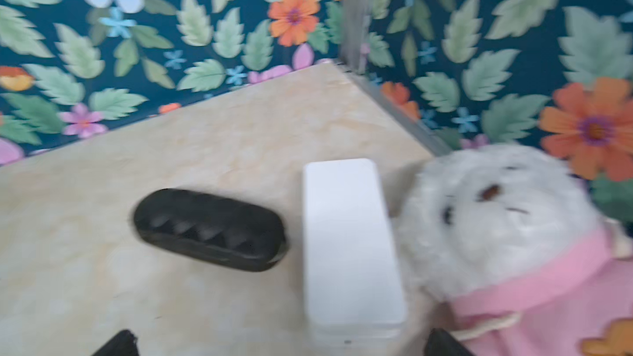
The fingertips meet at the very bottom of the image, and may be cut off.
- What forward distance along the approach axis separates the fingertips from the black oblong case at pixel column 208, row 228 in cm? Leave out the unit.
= 15.9
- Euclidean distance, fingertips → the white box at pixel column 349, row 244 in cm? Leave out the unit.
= 14.2
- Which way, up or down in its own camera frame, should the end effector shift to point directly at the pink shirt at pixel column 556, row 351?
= down
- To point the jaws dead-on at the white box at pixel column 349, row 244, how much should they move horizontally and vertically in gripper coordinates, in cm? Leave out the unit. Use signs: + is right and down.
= 5.7, 5.6
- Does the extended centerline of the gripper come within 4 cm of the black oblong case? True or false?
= false
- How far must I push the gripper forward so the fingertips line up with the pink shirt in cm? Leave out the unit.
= 4.2
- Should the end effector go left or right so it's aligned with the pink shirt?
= right
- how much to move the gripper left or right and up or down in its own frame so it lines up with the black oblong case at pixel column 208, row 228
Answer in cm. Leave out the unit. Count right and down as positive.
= -6.1, 7.2
